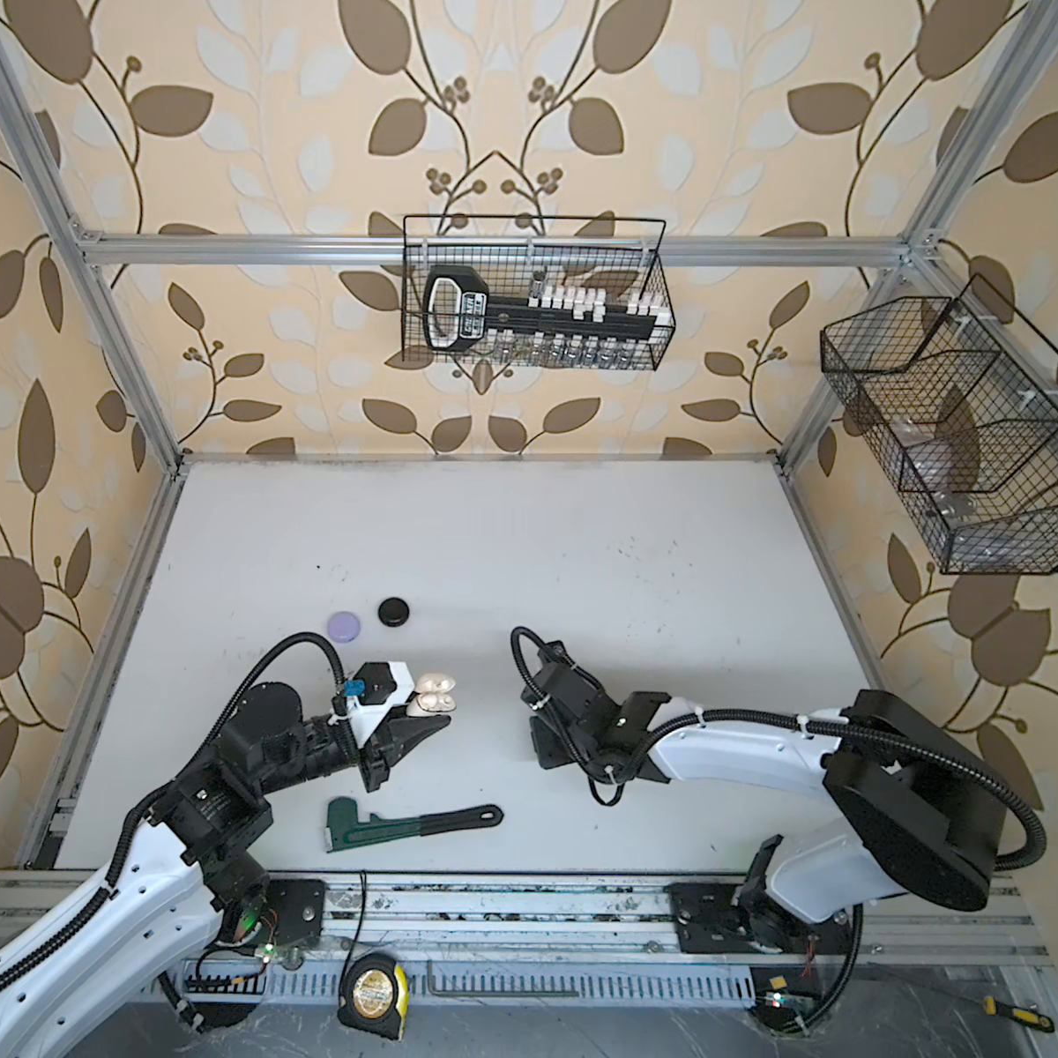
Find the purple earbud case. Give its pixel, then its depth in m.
(344, 627), 0.991 m
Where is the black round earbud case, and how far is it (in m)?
(392, 612), 1.003 m
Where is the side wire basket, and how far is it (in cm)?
(966, 415), 81.2 cm
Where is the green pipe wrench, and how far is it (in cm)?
(343, 829), 80.1 cm
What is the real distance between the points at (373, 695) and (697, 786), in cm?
31.8
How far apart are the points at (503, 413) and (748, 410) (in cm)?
44.4
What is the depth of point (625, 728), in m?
0.649
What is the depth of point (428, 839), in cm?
80.8
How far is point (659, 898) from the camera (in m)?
0.766
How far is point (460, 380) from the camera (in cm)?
112.8
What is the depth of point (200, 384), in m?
1.138
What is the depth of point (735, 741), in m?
0.542
